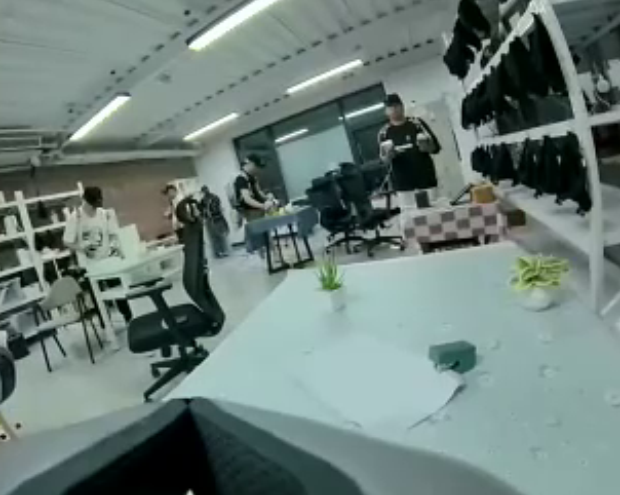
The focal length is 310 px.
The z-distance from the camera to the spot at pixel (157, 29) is 2.4 meters.
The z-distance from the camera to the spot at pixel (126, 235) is 2.4 meters.
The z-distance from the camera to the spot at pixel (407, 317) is 0.6 meters.
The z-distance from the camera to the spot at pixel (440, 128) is 5.2 meters.
